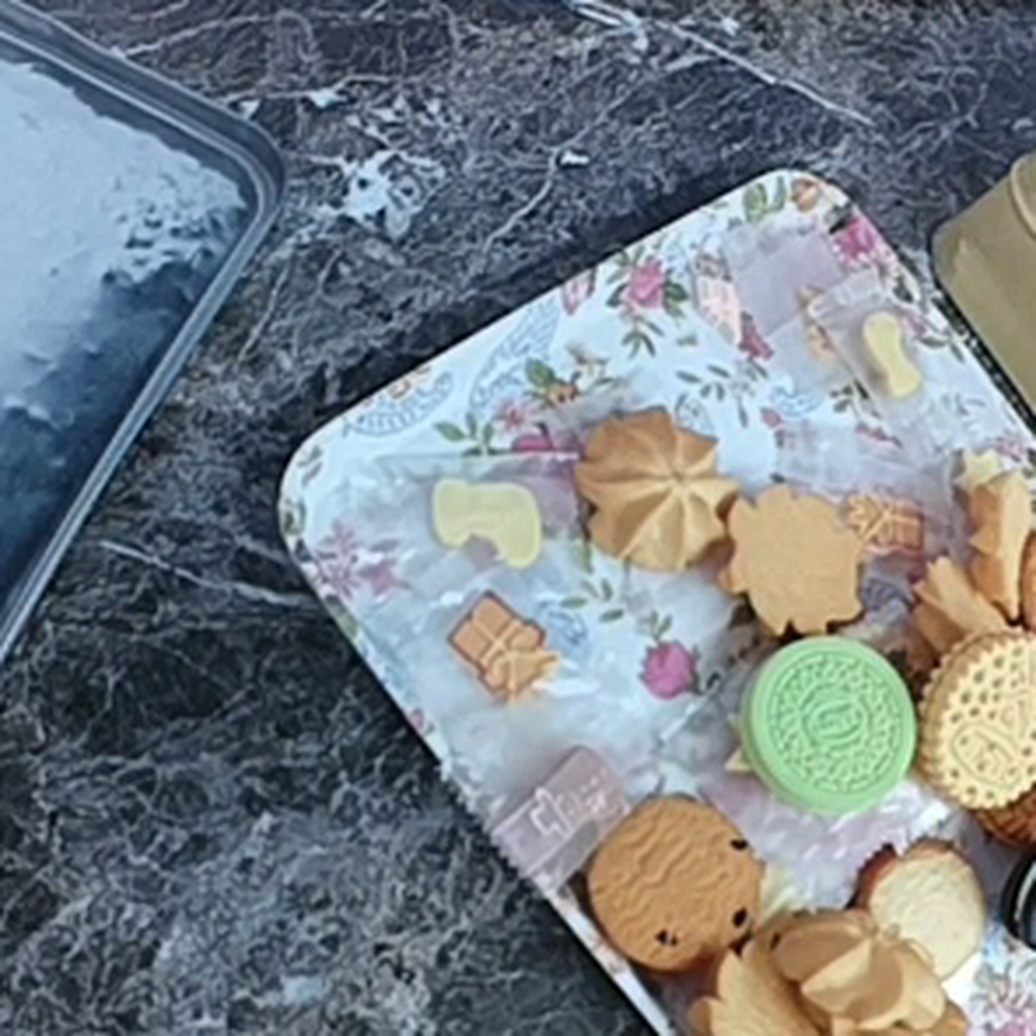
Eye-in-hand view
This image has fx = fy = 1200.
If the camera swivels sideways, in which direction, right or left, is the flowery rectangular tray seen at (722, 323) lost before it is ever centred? left
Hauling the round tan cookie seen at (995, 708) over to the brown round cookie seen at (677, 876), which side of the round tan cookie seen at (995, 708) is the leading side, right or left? left
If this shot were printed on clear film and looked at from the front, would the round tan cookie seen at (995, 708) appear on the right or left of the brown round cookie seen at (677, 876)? right
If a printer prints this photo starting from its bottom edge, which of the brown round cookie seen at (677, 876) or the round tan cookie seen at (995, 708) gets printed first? the brown round cookie
